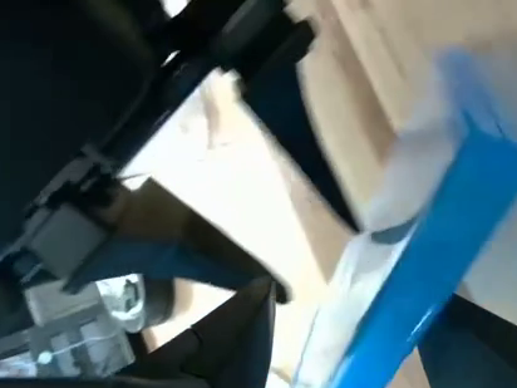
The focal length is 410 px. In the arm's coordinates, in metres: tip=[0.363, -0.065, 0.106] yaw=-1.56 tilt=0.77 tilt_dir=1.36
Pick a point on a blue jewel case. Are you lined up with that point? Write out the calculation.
Blue jewel case: at (413, 289)
Going straight down, the gripper lands at: (492, 239)
Error right in the image ≈ 0.023 m (as if seen from straight overhead; perspective puts the point's pixel left of the landing spot)
Error up in the image ≈ 0.011 m (as if seen from straight overhead; perspective puts the point's pixel below the landing spot)
Image right, in the arm's axes = (cos(yaw), sin(yaw)) = (cos(-1.56), sin(-1.56)) = (0.011, -1.000)
Image up, in the arm's axes = (-sin(yaw), cos(yaw)) = (1.000, 0.011)
Move = error right × image right + error up × image up = 0.023 × (0.011, -1.000) + 0.011 × (1.000, 0.011) = (0.011, -0.023) m
Target = tip + move = (0.363, -0.065) + (0.011, -0.023) = (0.374, -0.088) m
Length of the move = √(0.011² + (-0.023)²) = 0.025 m
Lined up (within 0.02 m)? 0.025 ≥ 0.02, so no
